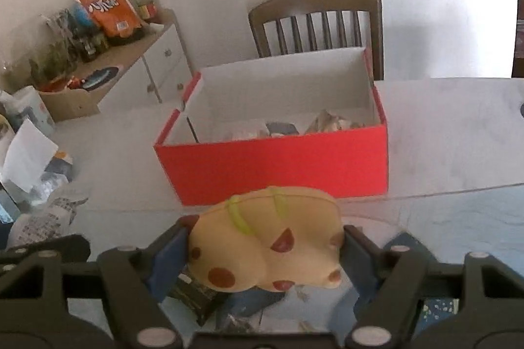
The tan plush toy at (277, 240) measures 38mm across.
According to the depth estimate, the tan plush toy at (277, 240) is 126mm from the camera.
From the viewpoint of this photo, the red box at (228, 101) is 607mm away.
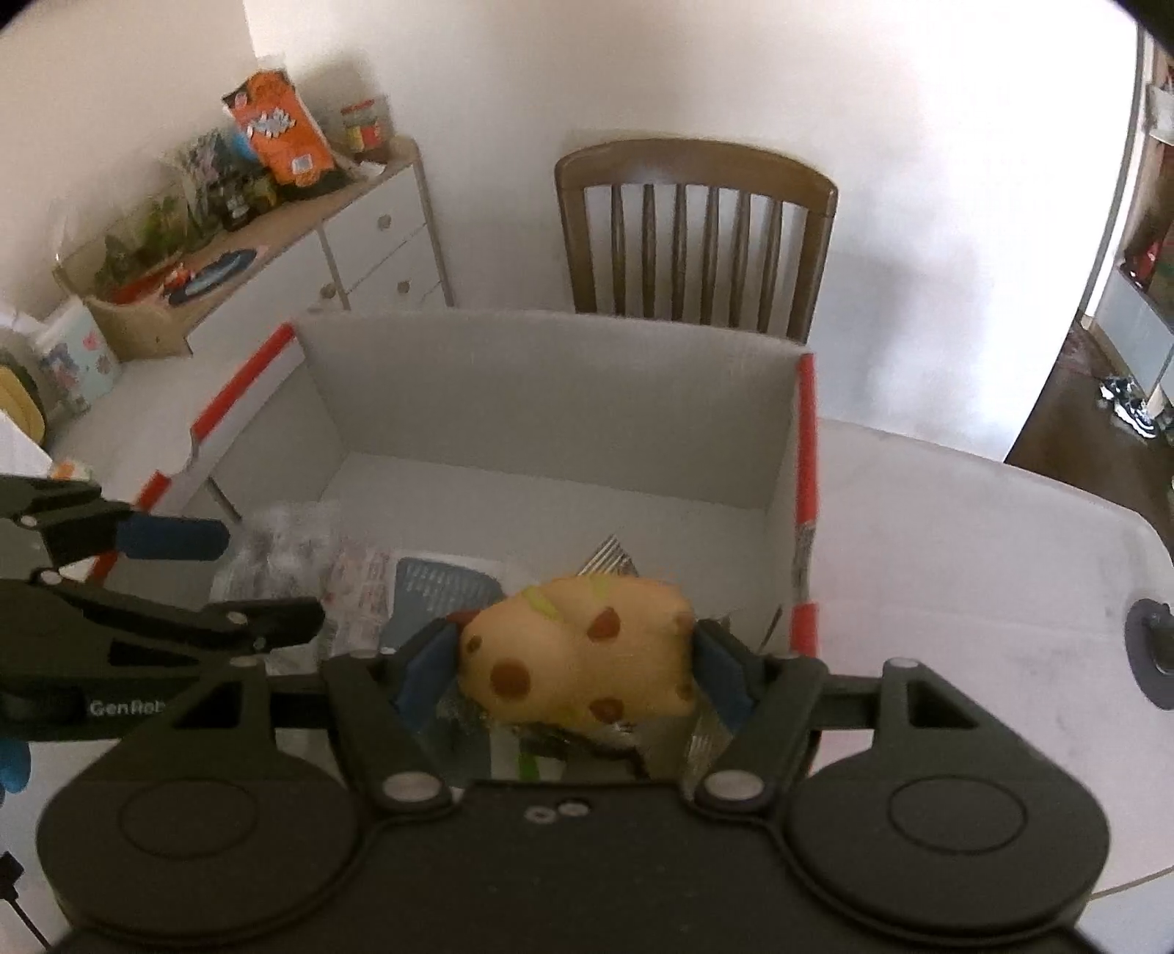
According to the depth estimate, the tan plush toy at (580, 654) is 125mm from the camera.
